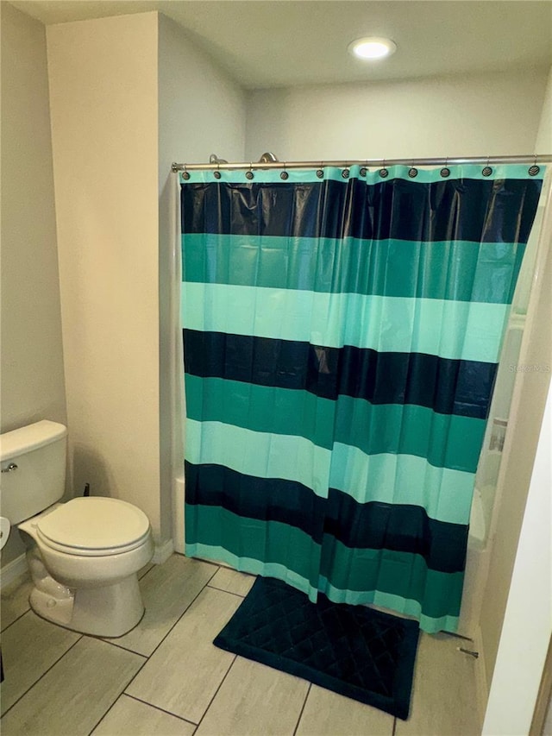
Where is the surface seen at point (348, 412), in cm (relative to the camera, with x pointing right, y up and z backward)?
(28, -17, -173)

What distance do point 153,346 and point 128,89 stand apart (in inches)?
39.8

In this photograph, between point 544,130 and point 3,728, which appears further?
point 544,130

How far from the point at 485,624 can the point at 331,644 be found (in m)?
0.58

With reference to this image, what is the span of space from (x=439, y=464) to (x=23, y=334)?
5.76 feet

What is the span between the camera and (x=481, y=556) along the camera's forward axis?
5.70 ft

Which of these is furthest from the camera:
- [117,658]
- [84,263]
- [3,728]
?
[84,263]

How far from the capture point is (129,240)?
1883 millimetres

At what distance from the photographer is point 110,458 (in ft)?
7.10

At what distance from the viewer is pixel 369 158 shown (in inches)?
90.7

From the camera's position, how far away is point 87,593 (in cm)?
173

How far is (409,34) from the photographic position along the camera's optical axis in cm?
171

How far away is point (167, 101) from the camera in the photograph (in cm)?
177

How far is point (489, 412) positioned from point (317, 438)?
2.07 ft

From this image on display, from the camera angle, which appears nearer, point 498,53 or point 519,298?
point 519,298

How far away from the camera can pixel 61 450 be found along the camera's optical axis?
1.90 m

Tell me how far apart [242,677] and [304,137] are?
2462 millimetres

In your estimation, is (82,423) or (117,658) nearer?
(117,658)

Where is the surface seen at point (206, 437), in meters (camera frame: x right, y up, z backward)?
(-0.31, -0.31, -2.01)

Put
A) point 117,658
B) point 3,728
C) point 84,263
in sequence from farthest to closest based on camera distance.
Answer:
point 84,263
point 117,658
point 3,728

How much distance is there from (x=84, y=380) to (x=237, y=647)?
4.33ft

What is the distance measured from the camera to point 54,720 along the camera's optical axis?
1.41m

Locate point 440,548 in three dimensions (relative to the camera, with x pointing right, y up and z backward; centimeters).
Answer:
(62, -68, -170)
